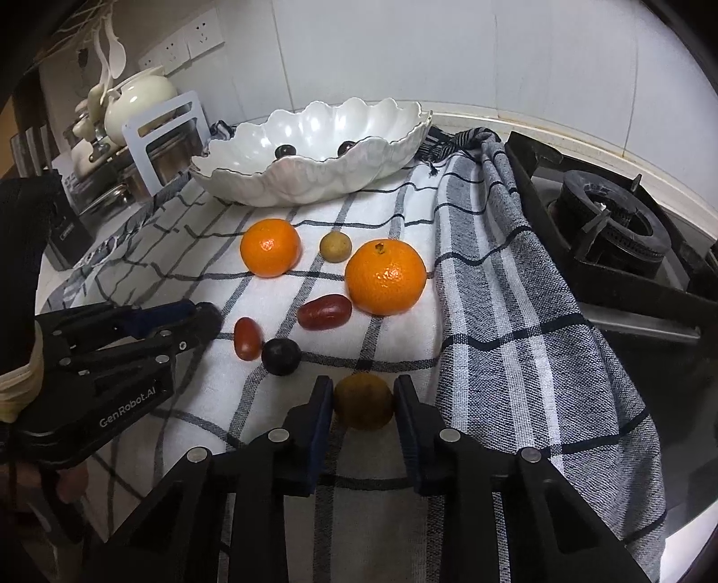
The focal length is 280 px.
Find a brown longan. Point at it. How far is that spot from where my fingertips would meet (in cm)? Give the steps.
Where the fingertips would meet: at (365, 384), depth ≈ 12.9 cm
Brown longan: at (364, 402), depth ≈ 10.9 cm
Ahead = object depth - fingertip depth = 10.9 - 12.9 = -2.0 cm
Right of the fingertips ≈ -0.1 cm
Down from the fingertips ≈ 0.2 cm
Straight-line distance = sqrt(ahead^2 + right^2 + down^2) = sqrt((-2.0)^2 + (-0.1)^2 + 0.2^2) = 2.0 cm
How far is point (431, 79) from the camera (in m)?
0.30
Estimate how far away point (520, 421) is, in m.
0.10
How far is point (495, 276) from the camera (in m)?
0.15
